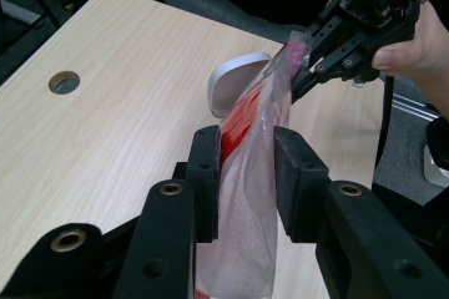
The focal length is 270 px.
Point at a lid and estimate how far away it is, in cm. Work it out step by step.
Position in the image: (231, 80)
Edge pixels: (210, 106), (250, 53)
Size in pixels = √((250 - 210)² + (106 - 53)²) = 66 px
Real size ≈ 6.6 cm
Distance from the camera = focal length · real size / size in pixels = 270 · 6.6 / 66 = 27.0 cm
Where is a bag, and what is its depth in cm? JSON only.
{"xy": [246, 206], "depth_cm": 9.7}
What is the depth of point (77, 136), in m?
0.404
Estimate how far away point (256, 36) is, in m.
0.518
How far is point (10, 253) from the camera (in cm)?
32.8
